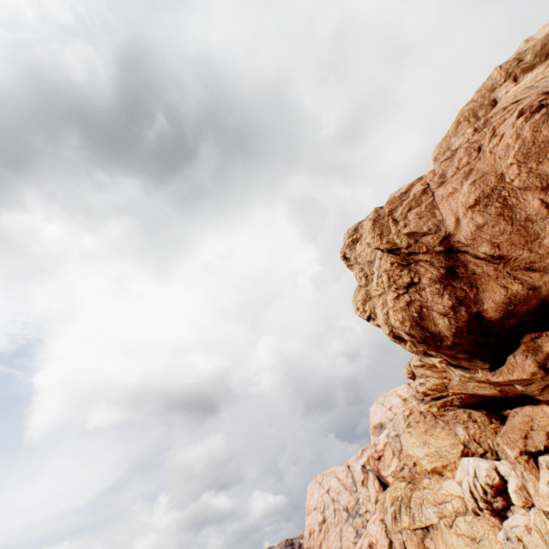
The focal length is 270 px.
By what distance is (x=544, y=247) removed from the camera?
1377cm

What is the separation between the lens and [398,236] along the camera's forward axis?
1977cm

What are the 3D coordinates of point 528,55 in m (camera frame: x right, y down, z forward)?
(23.08, -19.89, 24.91)

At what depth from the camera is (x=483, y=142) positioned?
17.1 meters

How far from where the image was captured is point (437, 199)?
60.4 ft

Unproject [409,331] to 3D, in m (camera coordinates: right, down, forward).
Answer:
(9.74, 4.11, 19.78)

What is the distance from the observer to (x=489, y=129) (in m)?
17.1

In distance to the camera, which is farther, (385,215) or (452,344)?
(385,215)

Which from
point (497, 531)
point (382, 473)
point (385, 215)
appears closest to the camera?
point (385, 215)

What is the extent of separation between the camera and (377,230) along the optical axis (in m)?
21.2

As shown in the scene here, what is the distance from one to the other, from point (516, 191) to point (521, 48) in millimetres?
23752

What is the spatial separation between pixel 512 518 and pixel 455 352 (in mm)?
39388

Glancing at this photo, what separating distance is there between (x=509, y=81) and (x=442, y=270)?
2171 cm

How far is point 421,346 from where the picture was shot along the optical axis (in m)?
19.6

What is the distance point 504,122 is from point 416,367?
50156 millimetres

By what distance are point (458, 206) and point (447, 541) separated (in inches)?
2503

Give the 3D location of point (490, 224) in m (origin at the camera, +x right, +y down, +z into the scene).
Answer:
(12.01, -2.79, 15.28)

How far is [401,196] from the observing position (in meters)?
21.1

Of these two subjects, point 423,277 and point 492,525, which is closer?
point 423,277

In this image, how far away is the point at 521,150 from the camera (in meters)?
14.3

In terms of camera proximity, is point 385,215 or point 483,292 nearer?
point 483,292

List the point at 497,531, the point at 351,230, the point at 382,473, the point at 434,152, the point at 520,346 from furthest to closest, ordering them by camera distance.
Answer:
1. the point at 382,473
2. the point at 497,531
3. the point at 351,230
4. the point at 434,152
5. the point at 520,346

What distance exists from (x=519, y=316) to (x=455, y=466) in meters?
58.2
